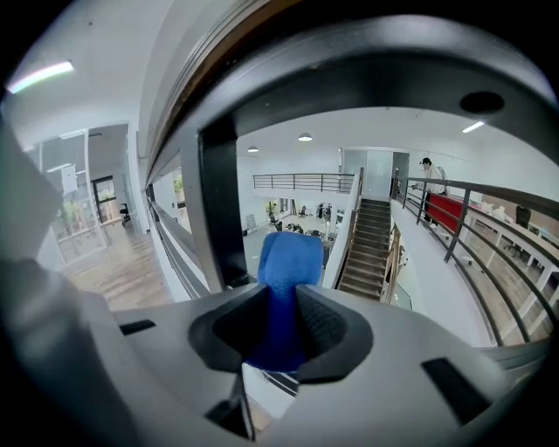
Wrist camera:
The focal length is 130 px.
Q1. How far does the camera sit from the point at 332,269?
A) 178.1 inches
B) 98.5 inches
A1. B

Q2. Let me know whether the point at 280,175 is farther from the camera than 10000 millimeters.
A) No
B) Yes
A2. A

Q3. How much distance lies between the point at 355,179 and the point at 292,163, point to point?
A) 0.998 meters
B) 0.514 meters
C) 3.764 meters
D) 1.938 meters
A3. C

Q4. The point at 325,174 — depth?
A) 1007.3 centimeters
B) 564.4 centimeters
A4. B

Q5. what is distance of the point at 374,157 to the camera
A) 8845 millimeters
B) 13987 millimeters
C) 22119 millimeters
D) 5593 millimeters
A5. D

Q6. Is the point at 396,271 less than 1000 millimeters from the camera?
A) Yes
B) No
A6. B

